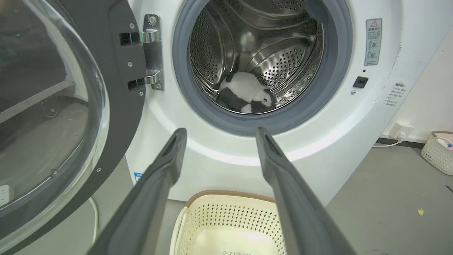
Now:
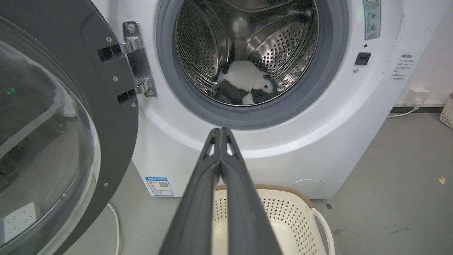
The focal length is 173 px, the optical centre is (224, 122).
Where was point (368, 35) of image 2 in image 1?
[367, 62]
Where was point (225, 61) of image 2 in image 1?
[229, 70]
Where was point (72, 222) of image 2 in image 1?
[62, 200]
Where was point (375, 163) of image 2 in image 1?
[359, 188]
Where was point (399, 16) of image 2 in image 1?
[396, 48]
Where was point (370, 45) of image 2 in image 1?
[368, 71]
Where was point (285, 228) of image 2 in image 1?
[269, 242]
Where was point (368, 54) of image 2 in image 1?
[366, 78]
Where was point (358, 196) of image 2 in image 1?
[342, 218]
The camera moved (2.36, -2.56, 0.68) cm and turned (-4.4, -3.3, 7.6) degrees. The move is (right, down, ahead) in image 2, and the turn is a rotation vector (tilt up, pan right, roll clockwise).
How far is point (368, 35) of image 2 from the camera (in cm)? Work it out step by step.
Match in image 1: (367, 62)
Lens distortion: too large to triangulate
Depth by eye: about 28.4 cm
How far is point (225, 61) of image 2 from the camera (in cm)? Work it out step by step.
Match in image 1: (229, 70)
Lens distortion: small
With the camera's turn undone = (229, 70) rotated by (4.4, 3.3, -7.6) degrees = (231, 54)
Parallax in y = 54 - 61 = -7 px, too small to triangulate
Depth by eye: about 61.9 cm
